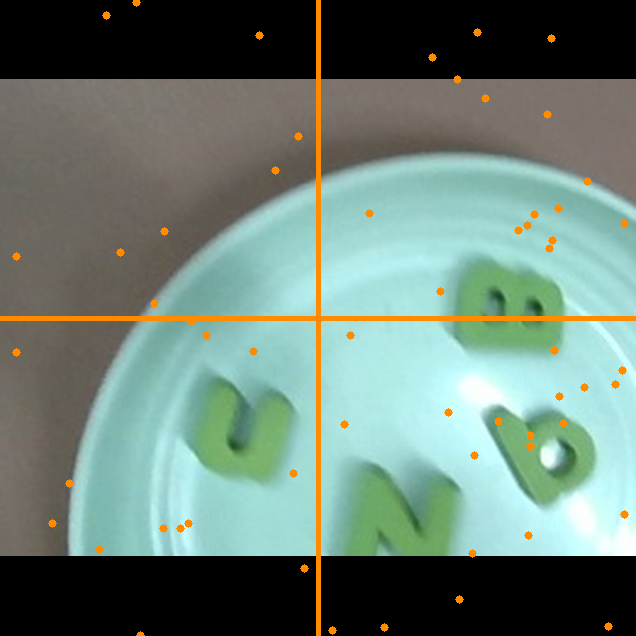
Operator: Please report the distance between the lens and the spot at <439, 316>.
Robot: approx. 27.2 cm
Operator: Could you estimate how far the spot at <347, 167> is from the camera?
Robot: approx. 27.1 cm
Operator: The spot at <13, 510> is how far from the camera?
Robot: approx. 27.4 cm
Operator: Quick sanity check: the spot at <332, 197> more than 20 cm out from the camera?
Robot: yes
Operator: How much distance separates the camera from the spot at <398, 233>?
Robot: approx. 26.3 cm
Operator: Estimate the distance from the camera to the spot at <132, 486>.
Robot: approx. 26.1 cm
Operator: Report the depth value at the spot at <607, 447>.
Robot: approx. 28.1 cm
